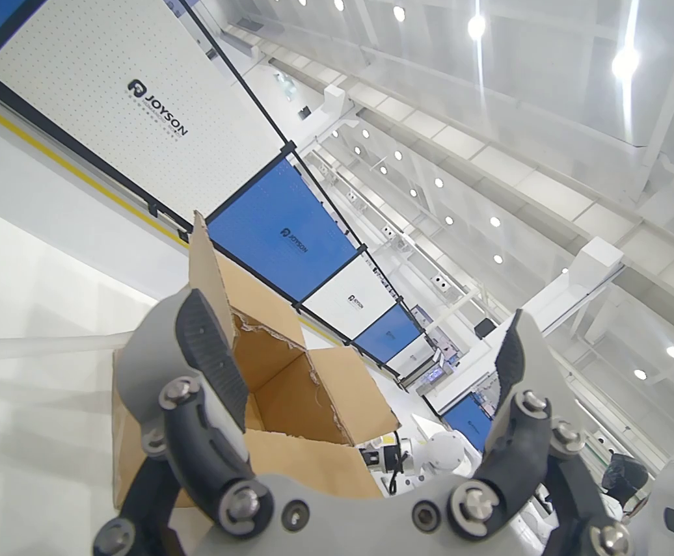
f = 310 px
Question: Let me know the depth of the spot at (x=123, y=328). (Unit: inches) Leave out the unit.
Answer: 21.0

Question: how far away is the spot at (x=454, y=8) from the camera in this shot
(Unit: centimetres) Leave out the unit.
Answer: 455.8

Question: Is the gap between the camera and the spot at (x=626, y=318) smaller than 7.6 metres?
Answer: Yep

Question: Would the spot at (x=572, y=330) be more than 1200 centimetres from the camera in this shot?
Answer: Nope

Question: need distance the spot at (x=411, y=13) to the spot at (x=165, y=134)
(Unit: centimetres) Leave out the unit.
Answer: 521.5

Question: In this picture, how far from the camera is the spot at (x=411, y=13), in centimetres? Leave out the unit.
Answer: 520.7

